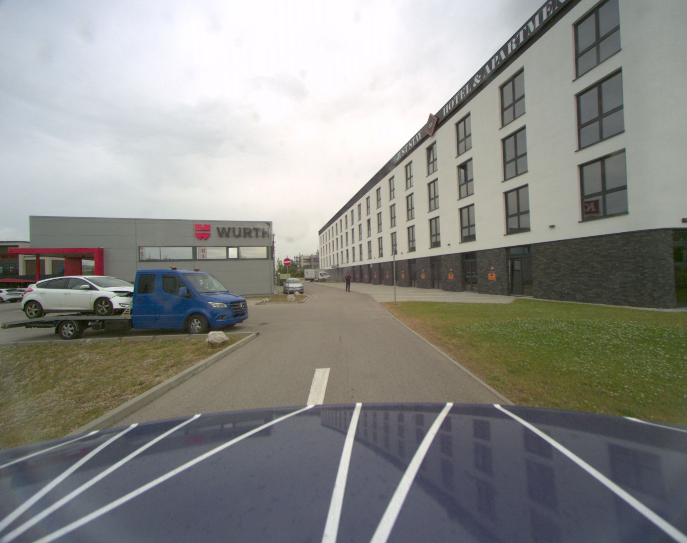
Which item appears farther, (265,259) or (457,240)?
(265,259)

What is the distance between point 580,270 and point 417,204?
1536cm

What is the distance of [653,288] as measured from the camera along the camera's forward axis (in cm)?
903

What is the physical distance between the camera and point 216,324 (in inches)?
350

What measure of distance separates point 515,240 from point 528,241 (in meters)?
0.78

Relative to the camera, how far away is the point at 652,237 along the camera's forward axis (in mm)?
9047

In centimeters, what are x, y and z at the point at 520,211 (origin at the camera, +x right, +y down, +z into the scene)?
(988, -332, 1435)

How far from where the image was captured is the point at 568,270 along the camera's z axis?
11.8 meters

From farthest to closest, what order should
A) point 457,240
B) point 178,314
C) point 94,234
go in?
point 94,234 → point 457,240 → point 178,314

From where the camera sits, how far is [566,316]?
8730mm

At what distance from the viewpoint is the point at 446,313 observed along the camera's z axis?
10707mm

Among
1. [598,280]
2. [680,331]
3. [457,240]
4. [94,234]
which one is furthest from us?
[94,234]

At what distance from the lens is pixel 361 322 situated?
33.8 ft

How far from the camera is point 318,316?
491 inches

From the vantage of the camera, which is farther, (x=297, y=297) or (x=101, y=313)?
(x=297, y=297)

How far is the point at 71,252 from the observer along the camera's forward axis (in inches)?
813

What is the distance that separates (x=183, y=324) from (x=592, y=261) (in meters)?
16.0

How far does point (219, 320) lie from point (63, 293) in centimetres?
570

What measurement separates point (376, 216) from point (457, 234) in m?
17.0

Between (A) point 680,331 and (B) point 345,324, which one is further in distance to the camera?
(B) point 345,324

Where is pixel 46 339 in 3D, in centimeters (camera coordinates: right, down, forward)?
(-1108, 254, 1083)

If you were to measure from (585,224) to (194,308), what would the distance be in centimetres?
1575

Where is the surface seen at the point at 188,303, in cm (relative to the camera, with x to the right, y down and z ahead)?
(-494, 104, 896)
